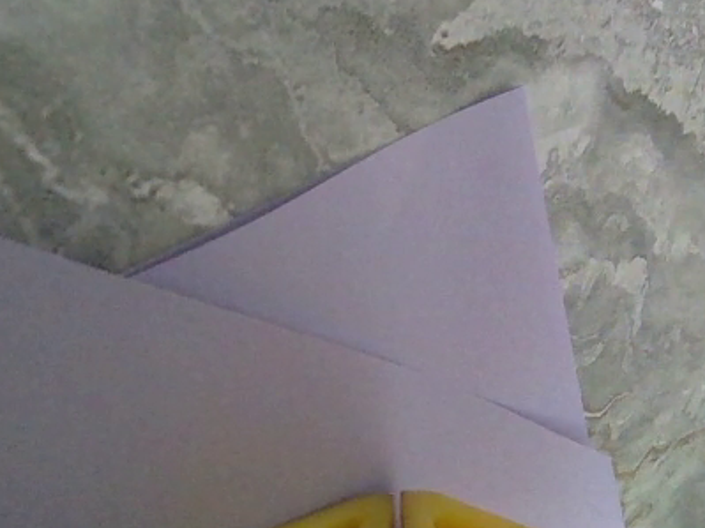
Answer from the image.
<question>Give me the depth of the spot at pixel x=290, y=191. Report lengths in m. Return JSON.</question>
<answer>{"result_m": 0.071}</answer>
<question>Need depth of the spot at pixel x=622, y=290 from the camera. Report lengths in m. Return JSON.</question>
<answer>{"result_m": 0.125}</answer>
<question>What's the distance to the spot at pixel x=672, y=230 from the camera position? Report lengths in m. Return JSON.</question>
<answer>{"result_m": 0.132}</answer>
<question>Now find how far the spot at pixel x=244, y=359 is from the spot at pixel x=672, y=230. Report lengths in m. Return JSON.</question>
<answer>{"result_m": 0.098}</answer>
